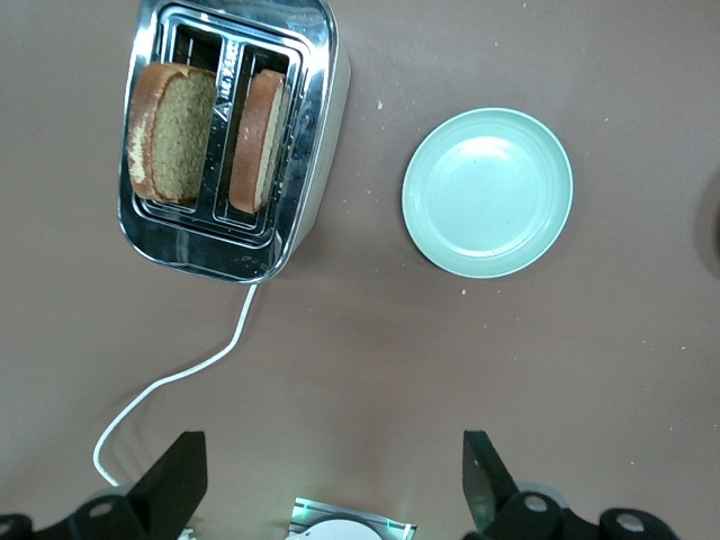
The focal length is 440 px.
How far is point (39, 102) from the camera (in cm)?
51.1
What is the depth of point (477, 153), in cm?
51.2
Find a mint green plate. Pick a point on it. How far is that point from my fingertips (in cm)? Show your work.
Where the fingertips would meet: pixel (336, 439), depth ≈ 16.4 cm
Mint green plate: pixel (488, 179), depth ≈ 52.0 cm
Forward = object depth − fingertip depth = 52.0 − 16.4 = 35.6 cm
Right of the fingertips ≈ 16.0 cm
Down from the fingertips ≈ -17.6 cm
Straight-line distance = √(forward² + right² + down²) = √(35.6² + 16.0² + (-17.6)²) = 42.8 cm
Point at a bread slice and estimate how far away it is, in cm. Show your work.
Position in the image: (173, 96)
Edges: (156, 199), (179, 64)
Apparent size = √((179 − 156)² + (199 − 64)²) = 137 px
True size ≈ 10.0 cm
Depth = focal length × true size / apparent size = 440 × 10.0 / 137 = 32.1 cm
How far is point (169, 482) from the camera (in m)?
0.122
